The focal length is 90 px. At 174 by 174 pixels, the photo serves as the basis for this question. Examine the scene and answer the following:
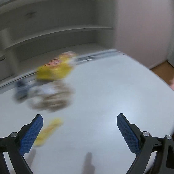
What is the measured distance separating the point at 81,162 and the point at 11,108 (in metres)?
0.222

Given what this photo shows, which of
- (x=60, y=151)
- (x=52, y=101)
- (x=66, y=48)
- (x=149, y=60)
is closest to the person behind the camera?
(x=60, y=151)

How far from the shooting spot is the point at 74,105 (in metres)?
0.215

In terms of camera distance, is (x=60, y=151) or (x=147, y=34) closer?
(x=60, y=151)

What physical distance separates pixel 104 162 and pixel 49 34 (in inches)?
15.28

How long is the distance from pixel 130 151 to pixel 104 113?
4.06 inches

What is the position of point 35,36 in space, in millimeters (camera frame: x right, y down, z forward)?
(-180, -188, 270)

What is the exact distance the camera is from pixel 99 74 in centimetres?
30.4

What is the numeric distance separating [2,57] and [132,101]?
0.438 m

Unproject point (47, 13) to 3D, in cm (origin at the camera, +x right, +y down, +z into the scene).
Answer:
(-17.4, -35.5, 31.9)

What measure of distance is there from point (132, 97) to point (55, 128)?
0.205m

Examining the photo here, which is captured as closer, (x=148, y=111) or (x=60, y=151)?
(x=60, y=151)

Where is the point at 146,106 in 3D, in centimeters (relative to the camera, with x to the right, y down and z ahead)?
(16.2, 4.9, 21.3)

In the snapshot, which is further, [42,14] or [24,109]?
[42,14]

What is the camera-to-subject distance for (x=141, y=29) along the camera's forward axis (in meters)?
0.745

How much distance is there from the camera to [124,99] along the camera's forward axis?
229 millimetres

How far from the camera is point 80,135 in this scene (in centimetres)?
16.3

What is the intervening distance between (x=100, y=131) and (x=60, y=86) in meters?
0.132

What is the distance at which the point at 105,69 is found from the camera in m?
0.325

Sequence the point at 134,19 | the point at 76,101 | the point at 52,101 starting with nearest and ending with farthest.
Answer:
the point at 52,101, the point at 76,101, the point at 134,19

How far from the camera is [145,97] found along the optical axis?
0.234 metres

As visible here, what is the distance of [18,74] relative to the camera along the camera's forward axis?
0.309 meters

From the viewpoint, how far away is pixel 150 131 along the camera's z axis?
161mm
